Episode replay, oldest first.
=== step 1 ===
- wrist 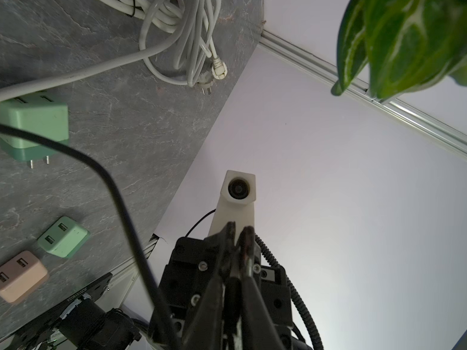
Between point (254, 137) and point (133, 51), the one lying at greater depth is point (254, 137).
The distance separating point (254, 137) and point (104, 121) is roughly 47.5 cm.
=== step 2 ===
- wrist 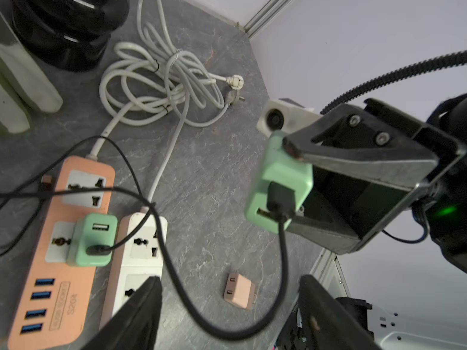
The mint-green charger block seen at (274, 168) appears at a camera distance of 9.5 cm.
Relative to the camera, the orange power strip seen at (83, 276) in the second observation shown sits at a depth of 18.6 cm.
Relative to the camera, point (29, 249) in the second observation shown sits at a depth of 18.5 cm.
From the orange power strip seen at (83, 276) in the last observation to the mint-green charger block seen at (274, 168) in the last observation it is 20.6 cm.
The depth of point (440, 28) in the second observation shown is 46.0 cm.
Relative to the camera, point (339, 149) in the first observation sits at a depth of 63.0 cm.
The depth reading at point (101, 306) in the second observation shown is 21.2 cm.
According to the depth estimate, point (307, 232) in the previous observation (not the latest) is 64.9 cm from the camera.
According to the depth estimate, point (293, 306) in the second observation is 46.7 cm from the camera.
